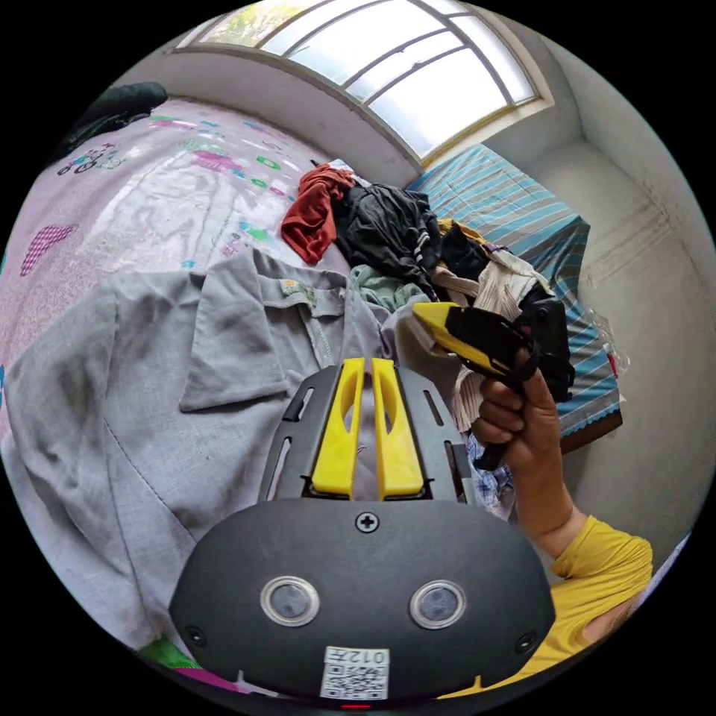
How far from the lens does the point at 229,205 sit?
0.984 ft

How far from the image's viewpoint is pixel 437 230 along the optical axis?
72.6cm

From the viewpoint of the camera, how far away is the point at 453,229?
28.86 inches

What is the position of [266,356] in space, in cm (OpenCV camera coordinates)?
(-10.1, -0.8, 21.7)

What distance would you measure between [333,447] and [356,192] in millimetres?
800

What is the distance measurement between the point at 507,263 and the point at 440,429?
1052 millimetres

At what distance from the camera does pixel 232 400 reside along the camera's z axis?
0.576 ft

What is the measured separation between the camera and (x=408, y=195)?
746 millimetres

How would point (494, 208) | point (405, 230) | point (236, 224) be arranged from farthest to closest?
point (494, 208) → point (405, 230) → point (236, 224)

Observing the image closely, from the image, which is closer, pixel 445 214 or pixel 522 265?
pixel 522 265

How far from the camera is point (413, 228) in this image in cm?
58.4

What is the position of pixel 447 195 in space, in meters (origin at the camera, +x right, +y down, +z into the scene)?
(0.757, -1.439, 1.368)

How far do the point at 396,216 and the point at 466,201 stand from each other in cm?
127.7

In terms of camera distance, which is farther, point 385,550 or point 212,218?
point 212,218

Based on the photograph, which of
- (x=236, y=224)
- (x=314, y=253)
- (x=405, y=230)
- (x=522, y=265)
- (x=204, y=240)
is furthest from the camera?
(x=522, y=265)

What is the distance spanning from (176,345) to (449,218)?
185.4cm

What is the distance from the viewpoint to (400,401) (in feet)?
0.305

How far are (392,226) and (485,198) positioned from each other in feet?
4.421

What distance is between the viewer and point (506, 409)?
0.145m

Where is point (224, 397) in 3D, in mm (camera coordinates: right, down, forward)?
(-126, 32, 170)

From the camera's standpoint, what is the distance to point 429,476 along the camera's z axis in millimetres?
63

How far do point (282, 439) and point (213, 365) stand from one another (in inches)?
5.75

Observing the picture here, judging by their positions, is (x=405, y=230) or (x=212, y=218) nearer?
(x=212, y=218)
